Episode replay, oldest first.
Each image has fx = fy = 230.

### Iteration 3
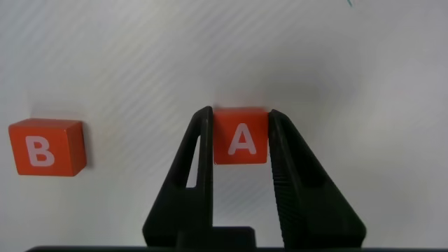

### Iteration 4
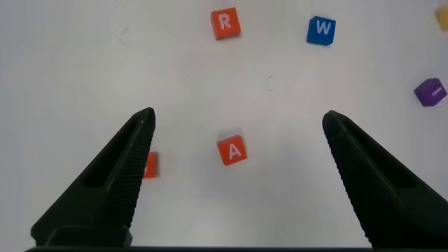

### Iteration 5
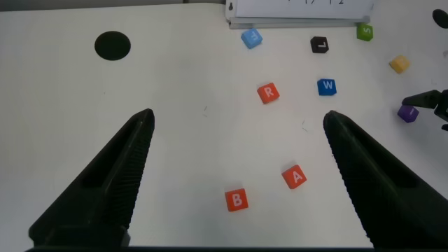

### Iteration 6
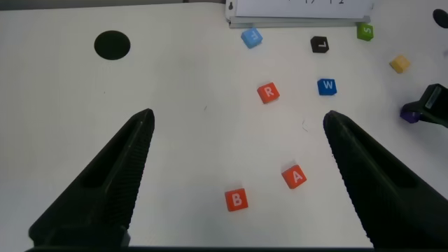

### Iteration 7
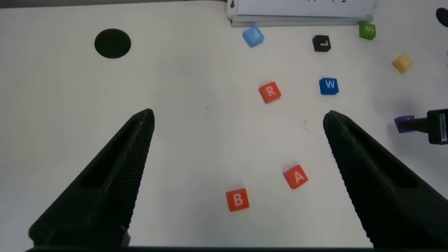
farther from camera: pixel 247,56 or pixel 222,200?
Probably pixel 247,56.
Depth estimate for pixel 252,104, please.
Close to 16.1 inches.
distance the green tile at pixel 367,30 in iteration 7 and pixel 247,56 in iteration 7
Straight line: 11.2 inches.
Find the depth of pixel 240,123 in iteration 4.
About 11.4 inches from the camera.
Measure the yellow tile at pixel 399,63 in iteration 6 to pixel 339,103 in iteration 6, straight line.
~7.2 inches
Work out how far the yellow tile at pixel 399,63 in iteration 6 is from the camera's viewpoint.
Approximately 19.3 inches.
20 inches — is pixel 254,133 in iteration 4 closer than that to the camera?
yes
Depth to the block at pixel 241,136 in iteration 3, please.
4.8 inches, roughly.
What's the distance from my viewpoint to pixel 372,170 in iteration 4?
The depth is 3.2 inches.
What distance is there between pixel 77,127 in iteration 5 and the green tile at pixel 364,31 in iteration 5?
My estimate is 23.5 inches.
